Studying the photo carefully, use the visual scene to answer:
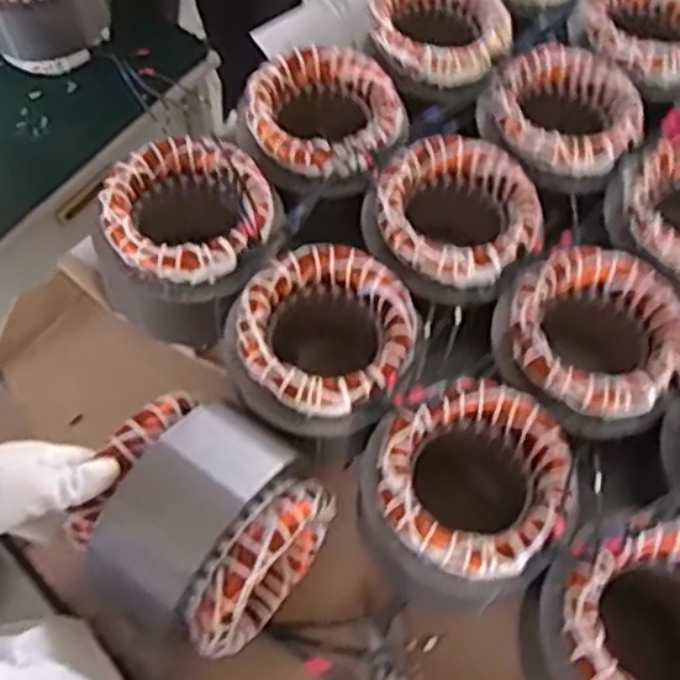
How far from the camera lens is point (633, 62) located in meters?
0.750

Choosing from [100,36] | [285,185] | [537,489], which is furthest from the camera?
[100,36]

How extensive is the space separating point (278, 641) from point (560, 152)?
0.458 metres

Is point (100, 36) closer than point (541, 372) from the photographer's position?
No

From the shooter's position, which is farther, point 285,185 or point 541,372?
point 285,185

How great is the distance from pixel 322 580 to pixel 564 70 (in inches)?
19.94

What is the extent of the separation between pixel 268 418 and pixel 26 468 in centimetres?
17.5

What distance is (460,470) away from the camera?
67.2 centimetres

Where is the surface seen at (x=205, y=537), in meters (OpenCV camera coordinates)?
(-0.082, 0.121, 0.518)

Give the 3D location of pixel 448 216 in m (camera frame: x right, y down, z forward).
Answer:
(0.107, -0.122, 0.791)

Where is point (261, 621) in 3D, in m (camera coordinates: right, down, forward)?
(-0.057, 0.205, 0.615)

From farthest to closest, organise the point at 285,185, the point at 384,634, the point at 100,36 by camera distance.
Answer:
the point at 100,36, the point at 285,185, the point at 384,634

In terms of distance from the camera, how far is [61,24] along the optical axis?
948 millimetres

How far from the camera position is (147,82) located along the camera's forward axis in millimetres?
1011

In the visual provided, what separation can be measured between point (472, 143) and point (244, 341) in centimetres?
26.2

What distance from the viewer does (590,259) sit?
0.635m

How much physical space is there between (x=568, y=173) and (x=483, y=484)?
0.904 feet

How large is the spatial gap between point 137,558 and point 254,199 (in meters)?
0.290

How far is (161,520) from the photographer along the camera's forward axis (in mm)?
525

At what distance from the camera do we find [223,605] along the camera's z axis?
0.523 m

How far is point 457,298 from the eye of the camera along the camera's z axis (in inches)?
26.14

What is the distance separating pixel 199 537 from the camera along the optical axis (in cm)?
51.8

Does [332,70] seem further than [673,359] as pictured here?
Yes
